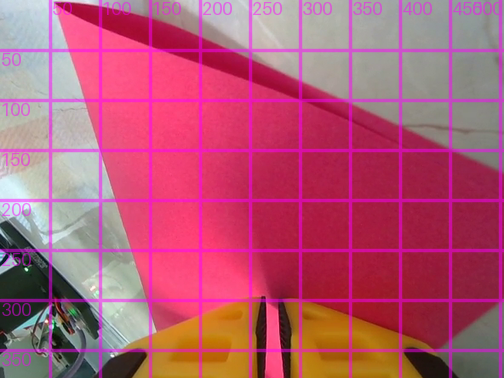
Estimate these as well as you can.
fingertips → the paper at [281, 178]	0.05 m
